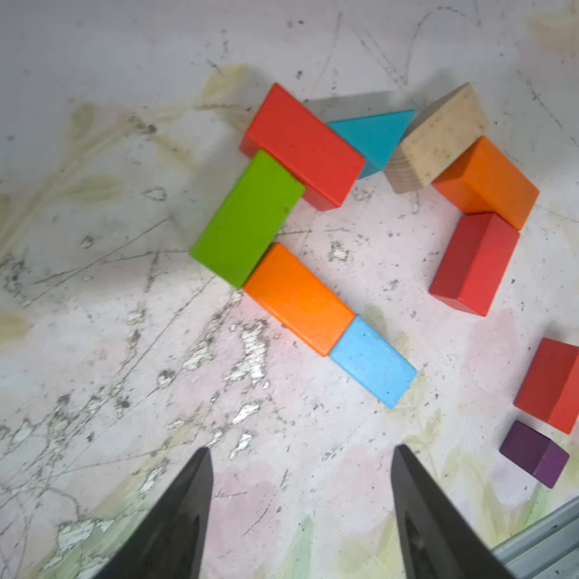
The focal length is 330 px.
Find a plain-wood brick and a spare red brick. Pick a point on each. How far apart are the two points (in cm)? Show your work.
Plain-wood brick: pixel (437, 137), depth ≈ 18.8 cm
Spare red brick: pixel (557, 383), depth ≈ 25.0 cm
Difference across the image ≈ 19.2 cm
Depth difference = 25.0 - 18.8 = 6.2 cm
Distance = sqrt(difference across the image^2 + depth difference^2) = sqrt(19.2^2 + 6.2^2) = 20.2 cm
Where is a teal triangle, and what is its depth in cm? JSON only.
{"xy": [373, 134], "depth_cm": 17.5}
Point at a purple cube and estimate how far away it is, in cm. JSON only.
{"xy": [534, 453], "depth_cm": 25.1}
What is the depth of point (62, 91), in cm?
15.6
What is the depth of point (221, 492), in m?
0.201
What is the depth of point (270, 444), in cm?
20.8
